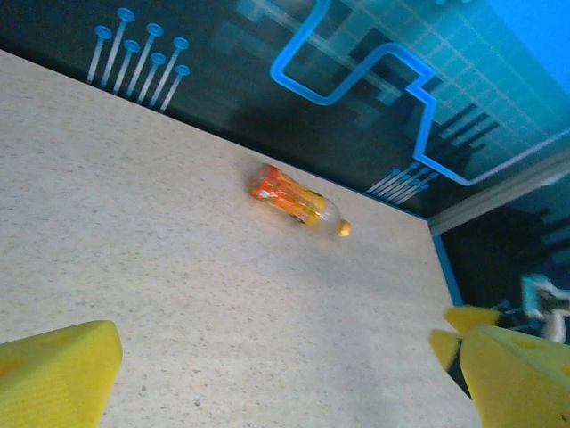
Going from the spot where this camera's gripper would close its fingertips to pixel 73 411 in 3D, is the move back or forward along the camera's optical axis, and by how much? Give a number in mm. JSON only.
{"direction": "back", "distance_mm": 17}

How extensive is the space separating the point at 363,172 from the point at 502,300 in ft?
1.468

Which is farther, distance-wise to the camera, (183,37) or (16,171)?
(183,37)

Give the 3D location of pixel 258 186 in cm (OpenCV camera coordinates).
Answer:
(-4.3, -4.3, 56.5)

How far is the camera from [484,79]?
22.78 inches

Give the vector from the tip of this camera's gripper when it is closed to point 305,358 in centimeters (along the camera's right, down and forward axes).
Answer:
(3.0, 18.1, 41.9)

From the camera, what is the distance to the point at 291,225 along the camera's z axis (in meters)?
0.626

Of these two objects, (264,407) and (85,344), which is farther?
(264,407)

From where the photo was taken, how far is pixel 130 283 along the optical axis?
0.414 m

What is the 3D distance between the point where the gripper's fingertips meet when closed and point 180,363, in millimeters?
364

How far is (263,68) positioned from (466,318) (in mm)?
453

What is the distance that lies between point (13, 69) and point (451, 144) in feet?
2.467

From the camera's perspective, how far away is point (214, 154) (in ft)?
1.950

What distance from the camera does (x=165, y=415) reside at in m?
0.371

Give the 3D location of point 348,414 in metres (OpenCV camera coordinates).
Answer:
(0.095, 0.298, 0.511)

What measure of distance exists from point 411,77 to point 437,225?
1.699ft

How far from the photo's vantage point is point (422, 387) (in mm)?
633

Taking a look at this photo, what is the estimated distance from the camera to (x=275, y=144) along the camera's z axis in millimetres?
674

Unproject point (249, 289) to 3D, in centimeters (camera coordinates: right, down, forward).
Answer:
(-5.2, 11.1, 51.0)

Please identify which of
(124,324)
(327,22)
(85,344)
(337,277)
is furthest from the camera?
(337,277)

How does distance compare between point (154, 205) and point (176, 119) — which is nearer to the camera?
point (154, 205)

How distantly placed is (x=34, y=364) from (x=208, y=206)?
1.560ft

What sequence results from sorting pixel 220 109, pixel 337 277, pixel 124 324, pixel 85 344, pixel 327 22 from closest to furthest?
pixel 85 344 → pixel 124 324 → pixel 327 22 → pixel 220 109 → pixel 337 277

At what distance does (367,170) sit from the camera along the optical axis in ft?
2.526

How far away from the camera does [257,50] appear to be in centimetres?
50.1

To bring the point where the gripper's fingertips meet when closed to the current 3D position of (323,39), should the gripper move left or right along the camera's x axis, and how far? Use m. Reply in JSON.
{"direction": "right", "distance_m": 0.055}

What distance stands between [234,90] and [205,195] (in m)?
0.177
